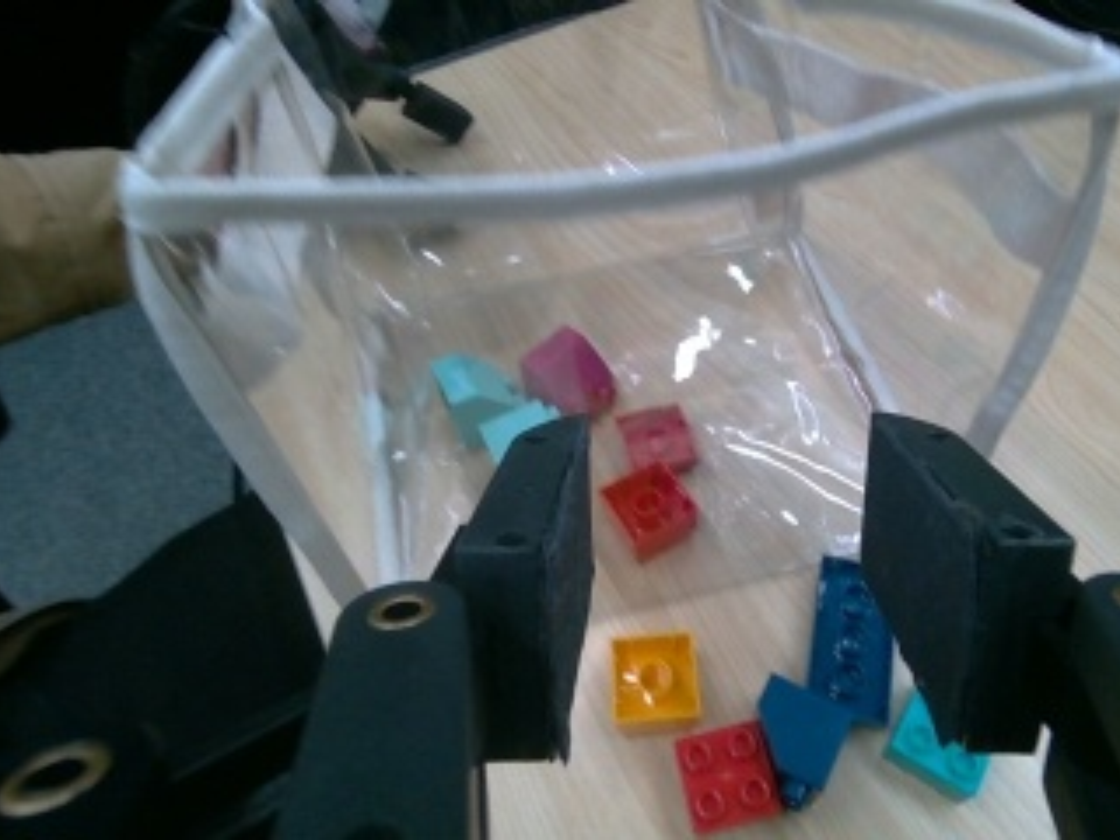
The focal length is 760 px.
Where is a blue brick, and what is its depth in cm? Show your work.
Pixel: (852, 656)
Edge pixels: (850, 561), (850, 712)
Apparent size = 712 - 561 = 151 px
Real size: about 5.9 cm
Depth = focal length * real size / apparent size = 760 * 5.9 / 151 = 29.7 cm
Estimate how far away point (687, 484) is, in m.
0.348
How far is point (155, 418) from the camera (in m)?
1.167
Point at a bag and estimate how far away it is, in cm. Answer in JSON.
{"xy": [796, 225], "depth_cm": 44.1}
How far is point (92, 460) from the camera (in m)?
1.128
